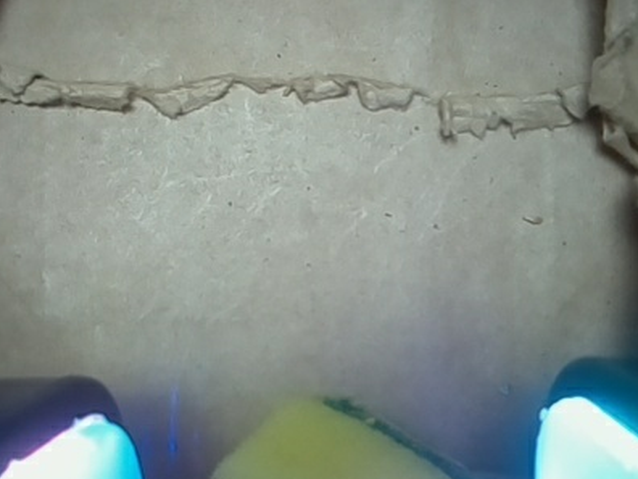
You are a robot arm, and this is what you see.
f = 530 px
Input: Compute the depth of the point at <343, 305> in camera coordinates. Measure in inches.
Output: 3.3 in or so.
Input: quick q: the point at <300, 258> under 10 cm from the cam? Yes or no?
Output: yes
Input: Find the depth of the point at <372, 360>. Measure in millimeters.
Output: 83 mm.
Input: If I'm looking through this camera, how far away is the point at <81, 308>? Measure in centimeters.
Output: 8.2 cm, roughly.
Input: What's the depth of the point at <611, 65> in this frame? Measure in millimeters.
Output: Roughly 82 mm from the viewpoint.
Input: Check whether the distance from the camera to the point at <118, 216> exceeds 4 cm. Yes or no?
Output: yes
